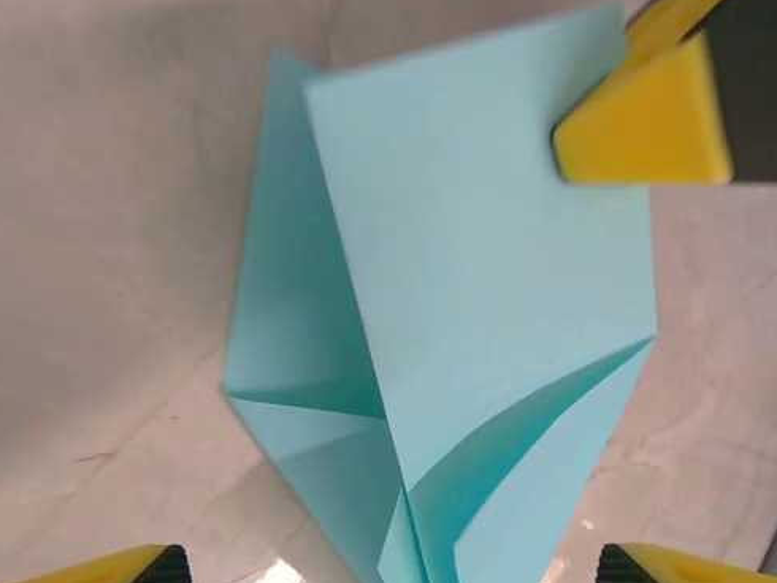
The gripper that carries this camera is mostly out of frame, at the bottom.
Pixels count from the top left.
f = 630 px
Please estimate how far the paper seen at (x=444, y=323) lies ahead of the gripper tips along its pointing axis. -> Approximately 0.067 m
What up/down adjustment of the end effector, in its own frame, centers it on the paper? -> Up by 0.011 m
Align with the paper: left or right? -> Right
